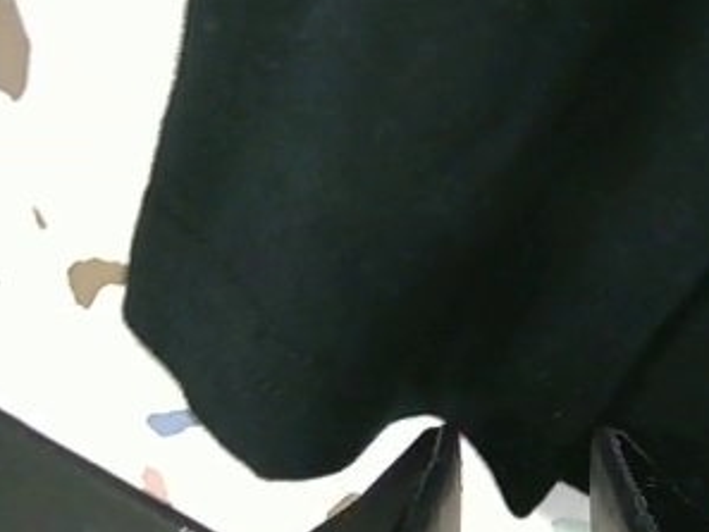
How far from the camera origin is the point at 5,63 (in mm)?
200

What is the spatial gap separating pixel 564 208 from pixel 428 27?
3.3 centimetres

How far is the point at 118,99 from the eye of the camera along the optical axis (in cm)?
18.6

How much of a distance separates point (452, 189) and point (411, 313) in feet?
0.067

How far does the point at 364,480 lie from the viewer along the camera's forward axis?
0.184 meters

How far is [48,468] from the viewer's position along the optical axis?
237mm

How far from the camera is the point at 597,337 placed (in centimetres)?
13.7

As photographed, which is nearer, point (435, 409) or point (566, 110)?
point (566, 110)

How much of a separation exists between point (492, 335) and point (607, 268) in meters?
0.023

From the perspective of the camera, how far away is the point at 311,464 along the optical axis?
14.2cm

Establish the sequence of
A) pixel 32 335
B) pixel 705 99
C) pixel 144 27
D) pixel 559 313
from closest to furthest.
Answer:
pixel 705 99 → pixel 559 313 → pixel 144 27 → pixel 32 335

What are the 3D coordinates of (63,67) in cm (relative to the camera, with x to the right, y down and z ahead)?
(-5.3, -3.7, 19.2)

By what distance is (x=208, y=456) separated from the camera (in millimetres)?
206

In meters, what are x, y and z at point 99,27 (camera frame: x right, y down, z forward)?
(-0.045, -0.042, 0.183)

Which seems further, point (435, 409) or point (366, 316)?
point (435, 409)

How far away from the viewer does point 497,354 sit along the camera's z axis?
0.487 ft

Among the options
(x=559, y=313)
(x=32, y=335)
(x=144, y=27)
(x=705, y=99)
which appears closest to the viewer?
(x=705, y=99)

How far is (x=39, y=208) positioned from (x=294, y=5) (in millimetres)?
97

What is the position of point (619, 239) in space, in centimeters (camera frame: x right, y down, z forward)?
(3.8, -0.4, 13.1)

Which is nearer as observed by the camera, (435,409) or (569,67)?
(569,67)

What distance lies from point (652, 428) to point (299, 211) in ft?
0.202

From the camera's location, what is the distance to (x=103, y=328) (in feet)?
0.692

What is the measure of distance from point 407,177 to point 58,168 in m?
0.099
